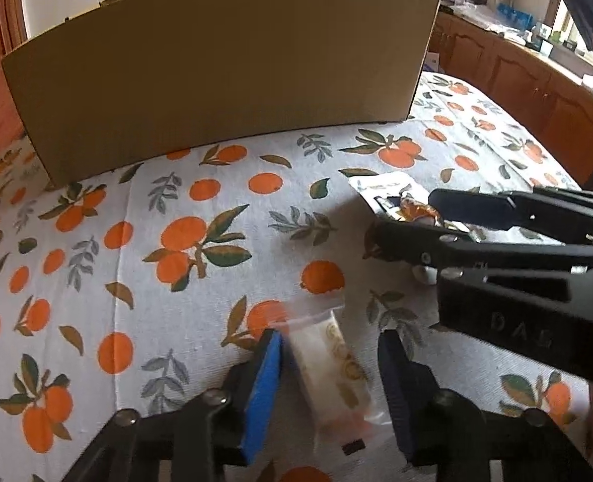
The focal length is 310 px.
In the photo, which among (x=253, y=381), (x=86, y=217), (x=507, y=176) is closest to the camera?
(x=253, y=381)

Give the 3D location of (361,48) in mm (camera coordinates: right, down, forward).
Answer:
(40, -134, 181)

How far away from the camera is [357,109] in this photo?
22.5 cm

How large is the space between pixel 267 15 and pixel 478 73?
1.669m

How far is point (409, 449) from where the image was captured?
6.1cm

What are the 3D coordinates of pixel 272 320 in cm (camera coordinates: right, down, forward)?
(-1.1, 3.5, 13.3)

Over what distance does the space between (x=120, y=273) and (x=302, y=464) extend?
128 millimetres

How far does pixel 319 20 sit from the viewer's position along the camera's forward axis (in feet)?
0.520

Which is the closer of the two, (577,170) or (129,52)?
(129,52)

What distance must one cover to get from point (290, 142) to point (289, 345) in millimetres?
152

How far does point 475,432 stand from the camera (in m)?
0.054

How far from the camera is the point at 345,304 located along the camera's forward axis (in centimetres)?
13.8

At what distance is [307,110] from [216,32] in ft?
0.299

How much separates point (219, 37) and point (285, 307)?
0.159m

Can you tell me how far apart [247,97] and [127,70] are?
85 mm

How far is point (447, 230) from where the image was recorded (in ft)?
0.376

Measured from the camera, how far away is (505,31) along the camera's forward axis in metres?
1.000

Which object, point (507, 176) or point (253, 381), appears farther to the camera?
point (507, 176)

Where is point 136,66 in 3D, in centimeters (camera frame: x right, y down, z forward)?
(-10.1, -10.7, 14.9)

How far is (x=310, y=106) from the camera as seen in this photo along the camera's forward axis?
0.214 metres

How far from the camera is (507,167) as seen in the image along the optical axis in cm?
21.6

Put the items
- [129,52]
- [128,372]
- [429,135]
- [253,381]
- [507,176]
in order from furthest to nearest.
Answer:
[429,135]
[507,176]
[129,52]
[128,372]
[253,381]

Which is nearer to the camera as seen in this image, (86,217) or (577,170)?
(86,217)
